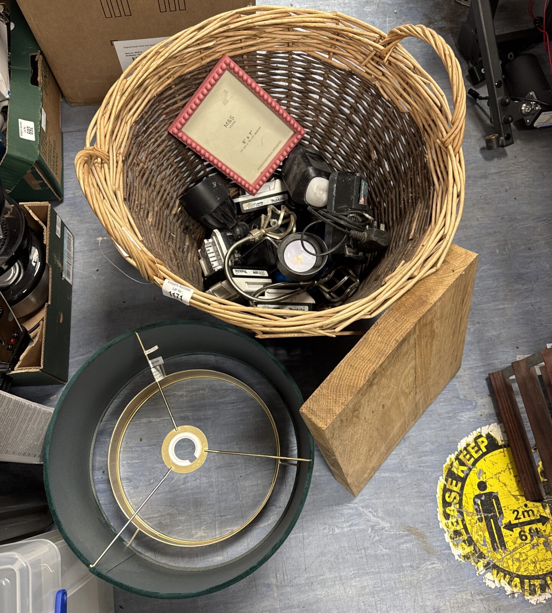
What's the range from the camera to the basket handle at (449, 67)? The basket handle at (449, 67) sits about 1.20 m away.
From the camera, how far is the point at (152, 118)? 1.33 m.
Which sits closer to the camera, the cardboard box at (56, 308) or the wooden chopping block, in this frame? That would be the wooden chopping block.
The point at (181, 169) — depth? The point at (181, 169) sits about 1.44 m away.
